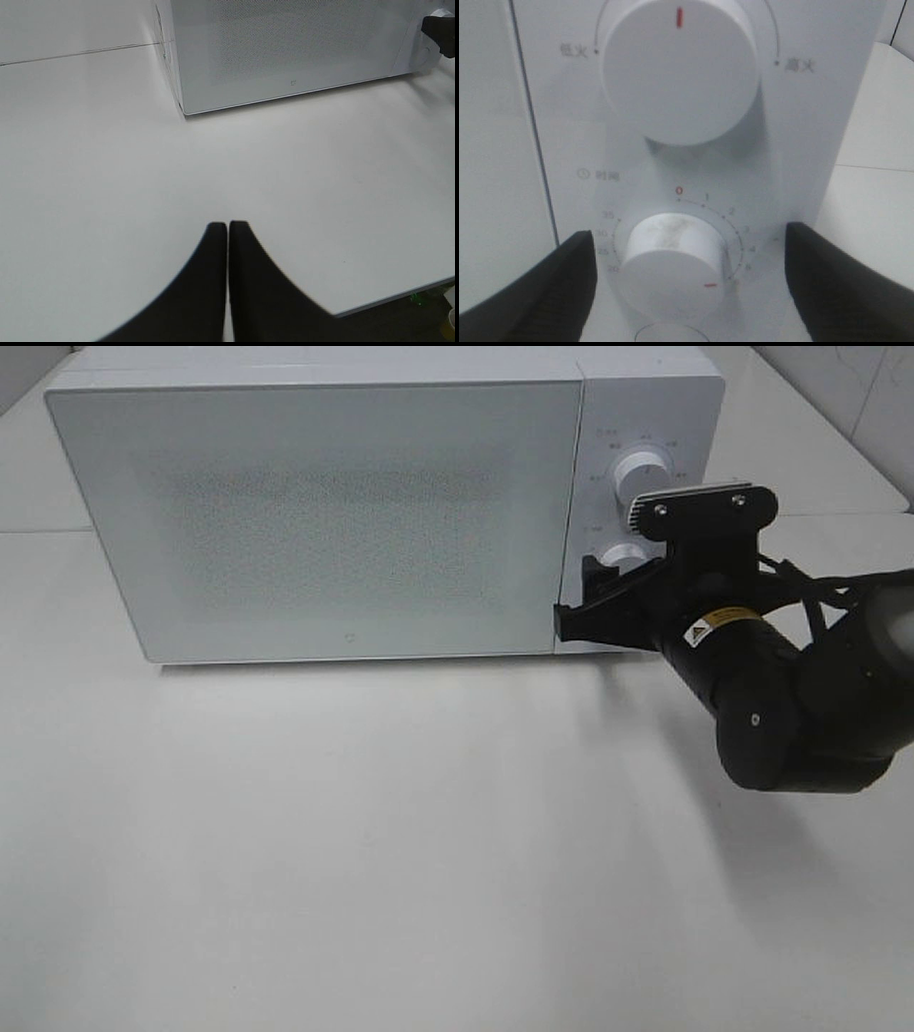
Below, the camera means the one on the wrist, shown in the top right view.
Set the gripper width for the timer knob near (673, 264): how wide is it? A rough figure will do. Answer: 4 cm
Work out how far the timer knob near (673, 264) is from the camera's viewpoint. A rough figure will do. Answer: 11 cm
